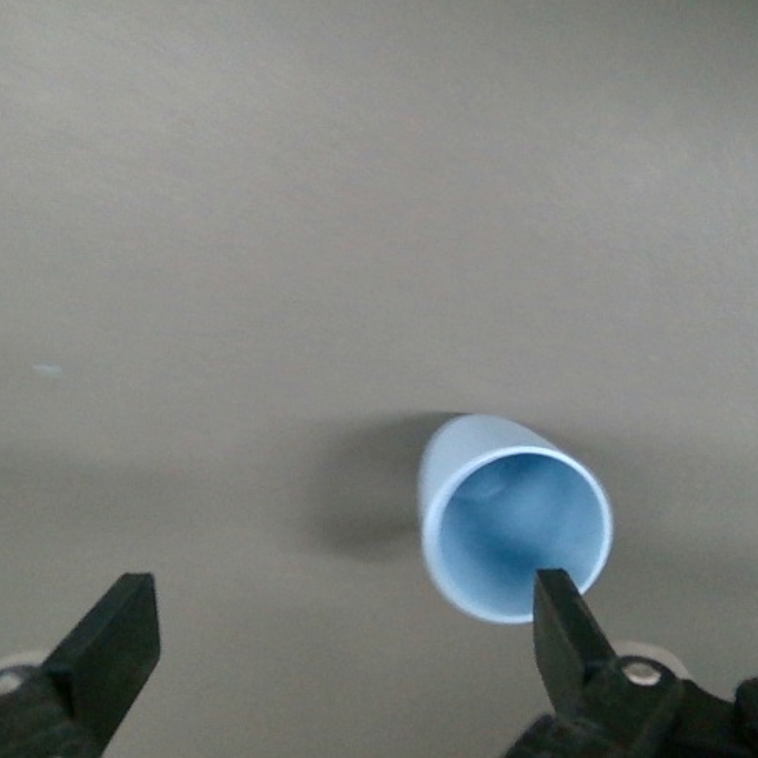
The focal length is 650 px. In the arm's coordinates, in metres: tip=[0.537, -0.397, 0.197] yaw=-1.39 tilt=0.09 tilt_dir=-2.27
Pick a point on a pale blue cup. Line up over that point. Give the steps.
Pale blue cup: pixel (510, 507)
Spot straight below the gripper: (350, 424)
Error right in the image ≈ 0.084 m
Error up in the image ≈ -0.040 m
Image right, in the arm's axes = (cos(yaw), sin(yaw)) = (cos(-1.39), sin(-1.39)) = (0.180, -0.984)
Image up, in the arm's axes = (-sin(yaw), cos(yaw)) = (0.984, 0.180)
Move = error right × image right + error up × image up = 0.084 × (0.180, -0.984) + (-0.040) × (0.984, 0.180) = (-0.024, -0.090) m
Goal = tip + move = (0.537, -0.397) + (-0.024, -0.090) = (0.513, -0.487) m
Distance to move = √((-0.024)² + (-0.090)²) = 0.093 m
Lined up before the move (within 0.02 m)? 0.093 ≥ 0.02, so no
